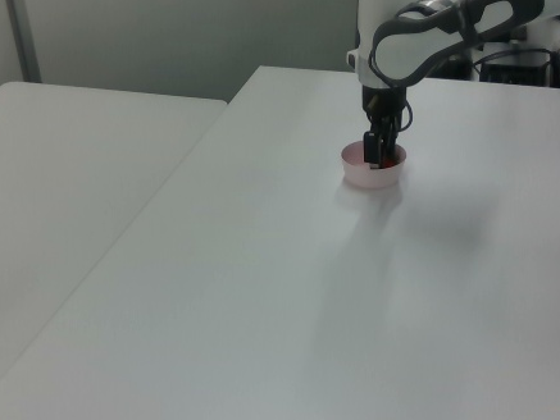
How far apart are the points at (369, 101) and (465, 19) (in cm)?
28.2
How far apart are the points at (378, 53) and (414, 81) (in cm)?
6.8
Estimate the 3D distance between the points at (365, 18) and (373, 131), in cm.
19.2
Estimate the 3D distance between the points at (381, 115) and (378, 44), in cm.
19.7
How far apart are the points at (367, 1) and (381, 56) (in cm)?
12.4
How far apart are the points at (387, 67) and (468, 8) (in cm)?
14.1
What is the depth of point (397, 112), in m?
1.326
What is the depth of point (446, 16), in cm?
107.2
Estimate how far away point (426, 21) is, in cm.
110.0
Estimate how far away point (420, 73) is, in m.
1.139
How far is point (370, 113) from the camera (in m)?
1.335
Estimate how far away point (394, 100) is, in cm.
131.0
